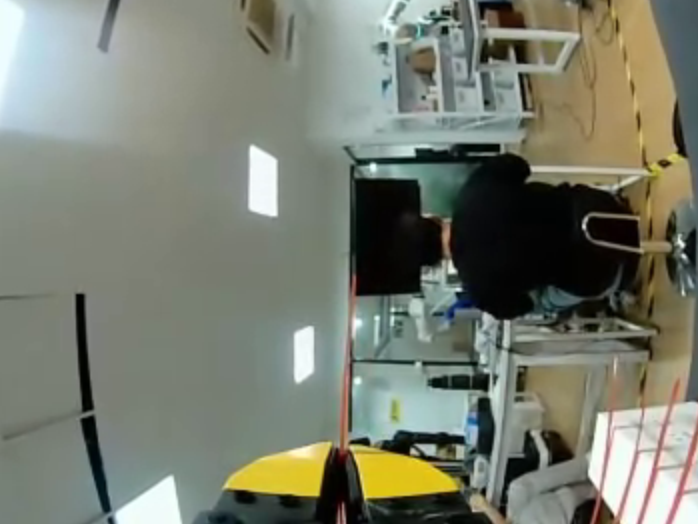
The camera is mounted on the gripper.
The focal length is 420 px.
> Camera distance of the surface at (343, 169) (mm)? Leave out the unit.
5720
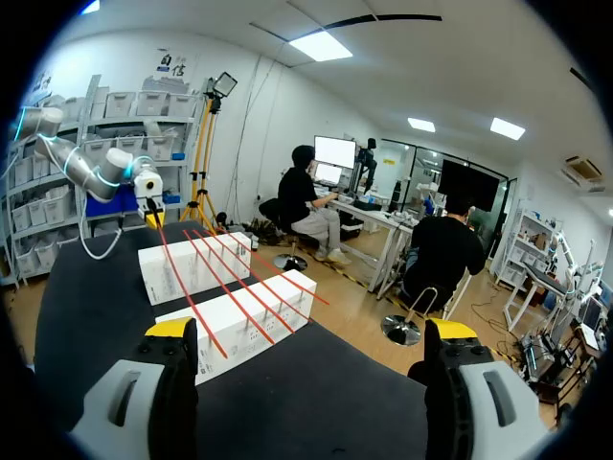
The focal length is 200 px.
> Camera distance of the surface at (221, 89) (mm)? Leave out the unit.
1373
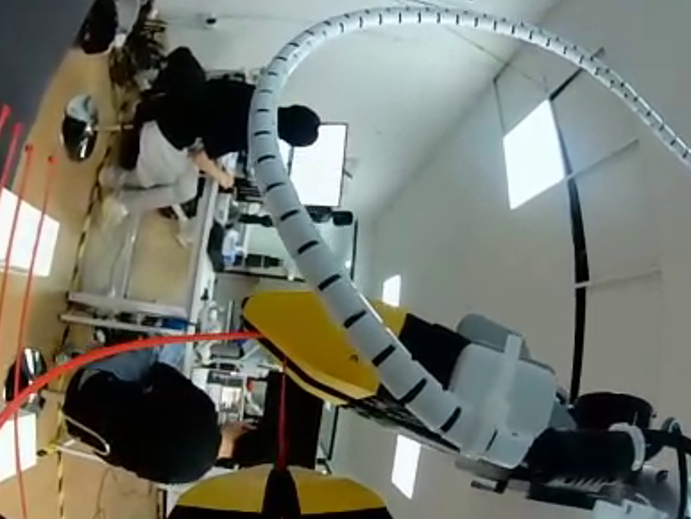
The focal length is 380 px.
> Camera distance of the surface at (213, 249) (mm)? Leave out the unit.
1842
